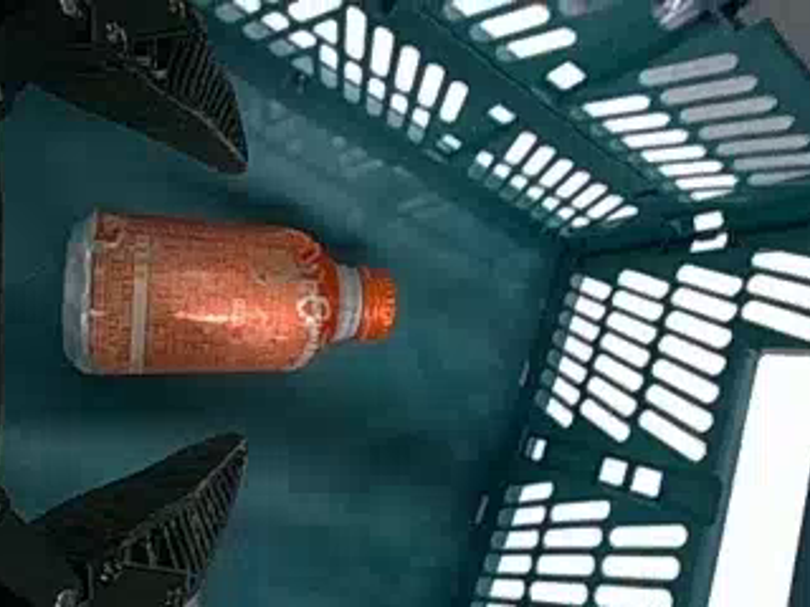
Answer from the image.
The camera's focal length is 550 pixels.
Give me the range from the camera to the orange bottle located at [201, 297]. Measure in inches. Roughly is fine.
The orange bottle located at [201, 297] is at a depth of 8 in.
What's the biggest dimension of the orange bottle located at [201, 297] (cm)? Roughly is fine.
The longest side of the orange bottle located at [201, 297] is approximately 13 cm.
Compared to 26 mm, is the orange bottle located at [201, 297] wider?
yes
